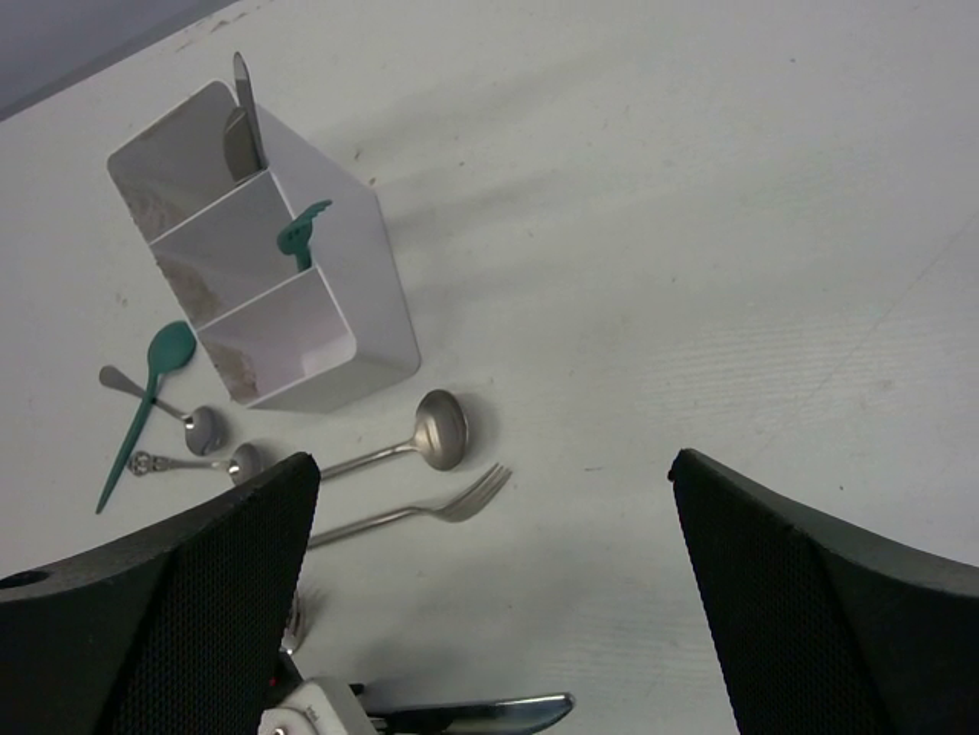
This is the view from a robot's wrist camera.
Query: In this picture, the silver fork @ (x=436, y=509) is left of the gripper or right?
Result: Left.
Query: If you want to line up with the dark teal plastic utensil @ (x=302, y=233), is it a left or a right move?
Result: Left.
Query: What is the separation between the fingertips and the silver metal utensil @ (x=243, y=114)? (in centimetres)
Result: Roughly 22.8 cm.
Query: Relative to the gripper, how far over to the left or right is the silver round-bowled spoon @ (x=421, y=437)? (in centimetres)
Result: Left 4.8 cm.
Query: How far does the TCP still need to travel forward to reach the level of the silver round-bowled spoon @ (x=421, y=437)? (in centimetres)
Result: Roughly 12.4 cm.
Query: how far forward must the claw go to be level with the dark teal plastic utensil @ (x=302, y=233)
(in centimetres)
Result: Roughly 16.3 cm.
